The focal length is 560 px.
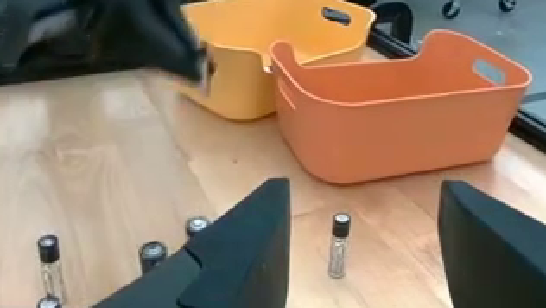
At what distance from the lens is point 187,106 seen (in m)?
0.556

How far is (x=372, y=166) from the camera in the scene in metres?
0.439

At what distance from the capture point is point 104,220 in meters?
0.399

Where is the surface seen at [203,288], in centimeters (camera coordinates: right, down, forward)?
(-0.8, 1.5, 6.7)

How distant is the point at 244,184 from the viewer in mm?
443

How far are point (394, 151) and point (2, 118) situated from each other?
0.348m

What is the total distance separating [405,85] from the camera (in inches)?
21.35

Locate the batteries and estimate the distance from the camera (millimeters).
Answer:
(339, 244), 345 millimeters

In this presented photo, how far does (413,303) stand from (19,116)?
1.255 feet

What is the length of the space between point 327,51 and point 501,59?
21.1 centimetres

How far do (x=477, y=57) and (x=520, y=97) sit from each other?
0.081m

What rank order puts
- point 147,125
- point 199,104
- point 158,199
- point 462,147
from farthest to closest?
point 199,104 > point 147,125 > point 462,147 > point 158,199

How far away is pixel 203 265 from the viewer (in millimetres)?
72

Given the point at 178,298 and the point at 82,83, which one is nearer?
the point at 178,298

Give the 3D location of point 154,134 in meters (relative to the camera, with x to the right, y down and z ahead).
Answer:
(-0.103, -0.018, 0.506)

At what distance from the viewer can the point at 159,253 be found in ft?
0.992

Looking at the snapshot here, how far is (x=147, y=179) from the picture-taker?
44.4 centimetres

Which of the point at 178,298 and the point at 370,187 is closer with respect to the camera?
the point at 178,298
